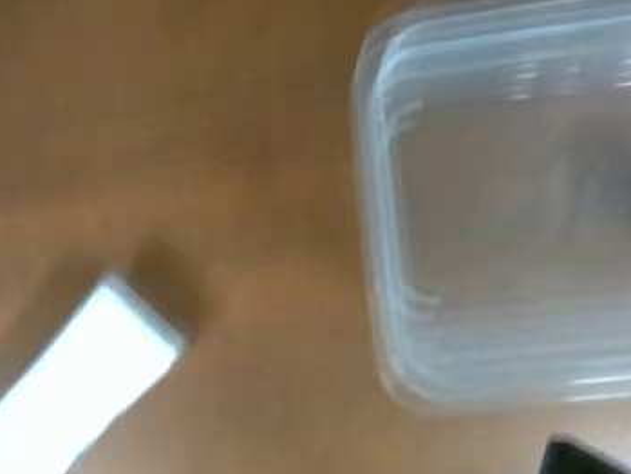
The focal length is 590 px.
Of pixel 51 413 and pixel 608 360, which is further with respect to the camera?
pixel 608 360

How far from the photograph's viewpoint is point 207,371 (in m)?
0.305

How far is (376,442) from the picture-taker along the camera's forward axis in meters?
0.310

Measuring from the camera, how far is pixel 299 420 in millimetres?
308

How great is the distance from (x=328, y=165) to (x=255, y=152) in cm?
3.7

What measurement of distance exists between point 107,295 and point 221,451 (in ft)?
0.347

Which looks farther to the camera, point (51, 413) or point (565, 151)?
point (565, 151)

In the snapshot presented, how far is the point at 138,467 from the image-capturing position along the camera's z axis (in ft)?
1.005

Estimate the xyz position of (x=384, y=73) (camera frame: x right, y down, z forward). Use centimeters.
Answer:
(3.3, -8.1, 30.1)

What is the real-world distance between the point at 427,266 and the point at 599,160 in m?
0.098

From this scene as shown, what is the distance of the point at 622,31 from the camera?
30.3 centimetres

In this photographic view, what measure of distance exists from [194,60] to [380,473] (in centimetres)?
23.6

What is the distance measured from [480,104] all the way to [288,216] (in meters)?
0.110

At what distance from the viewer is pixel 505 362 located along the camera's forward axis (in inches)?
12.20

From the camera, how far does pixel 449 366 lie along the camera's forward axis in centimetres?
30.9

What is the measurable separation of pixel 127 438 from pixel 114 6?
227mm

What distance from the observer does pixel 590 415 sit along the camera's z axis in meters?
0.312

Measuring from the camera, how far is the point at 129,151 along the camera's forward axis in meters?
0.299

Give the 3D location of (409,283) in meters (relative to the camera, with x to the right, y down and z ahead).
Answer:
(0.047, 0.024, 0.306)

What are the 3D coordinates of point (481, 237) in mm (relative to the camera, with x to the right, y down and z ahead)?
(83, 1, 306)
